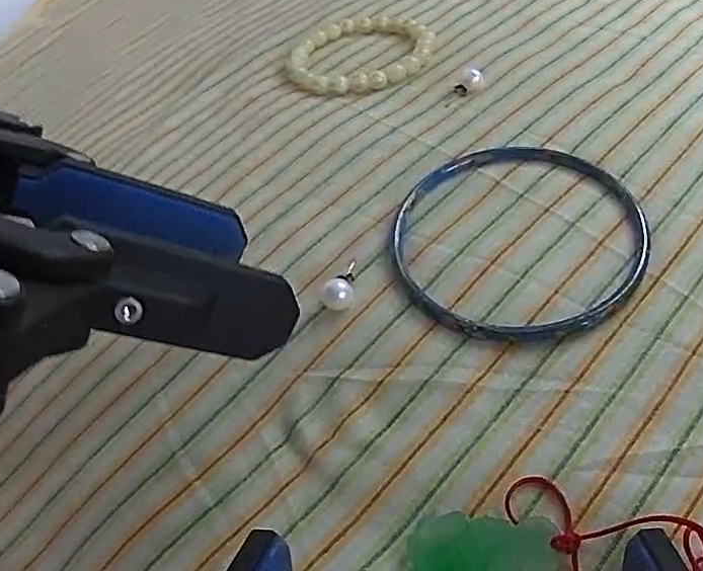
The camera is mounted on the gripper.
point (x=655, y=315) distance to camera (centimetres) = 14
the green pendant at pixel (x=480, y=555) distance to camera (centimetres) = 11
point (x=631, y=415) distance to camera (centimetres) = 12
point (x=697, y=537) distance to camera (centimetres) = 10
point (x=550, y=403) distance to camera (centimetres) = 13
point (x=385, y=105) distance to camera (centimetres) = 22
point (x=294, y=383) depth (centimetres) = 15
